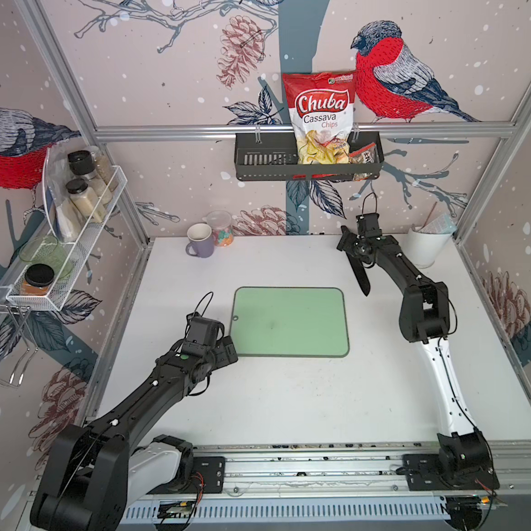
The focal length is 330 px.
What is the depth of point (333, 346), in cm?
94.2
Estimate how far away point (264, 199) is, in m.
1.187
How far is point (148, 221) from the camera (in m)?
1.218
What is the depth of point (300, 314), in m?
1.008
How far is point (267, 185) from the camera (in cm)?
112.8
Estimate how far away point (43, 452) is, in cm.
77.0
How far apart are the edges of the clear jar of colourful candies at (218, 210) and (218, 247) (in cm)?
13.0
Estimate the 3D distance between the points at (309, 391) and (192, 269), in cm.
56.3
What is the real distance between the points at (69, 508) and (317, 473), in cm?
52.2
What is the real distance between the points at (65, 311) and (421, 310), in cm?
87.6
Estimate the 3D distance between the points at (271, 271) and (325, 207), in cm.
31.3
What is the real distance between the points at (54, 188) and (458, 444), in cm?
97.1
